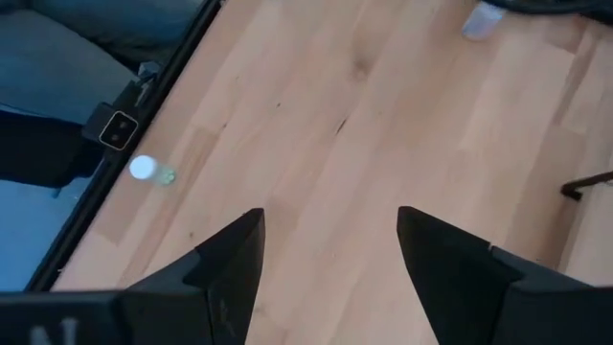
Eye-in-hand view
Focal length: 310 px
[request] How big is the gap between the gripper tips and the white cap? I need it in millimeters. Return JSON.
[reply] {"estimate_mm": 305}
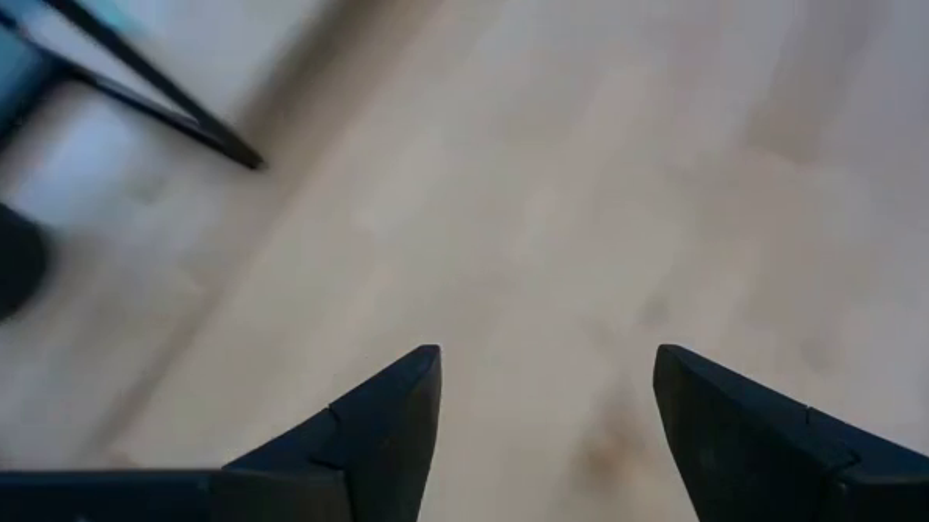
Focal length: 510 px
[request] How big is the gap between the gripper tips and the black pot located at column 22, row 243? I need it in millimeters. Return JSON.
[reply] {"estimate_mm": 396}
